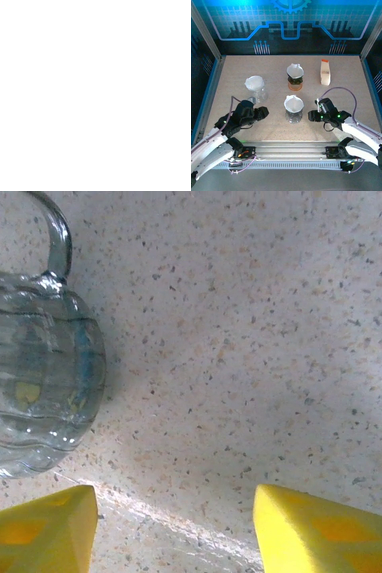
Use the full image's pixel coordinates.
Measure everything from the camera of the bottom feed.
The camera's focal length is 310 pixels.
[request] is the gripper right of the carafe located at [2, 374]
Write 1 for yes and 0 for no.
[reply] 1
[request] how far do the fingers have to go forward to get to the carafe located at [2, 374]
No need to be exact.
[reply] 3 centimeters
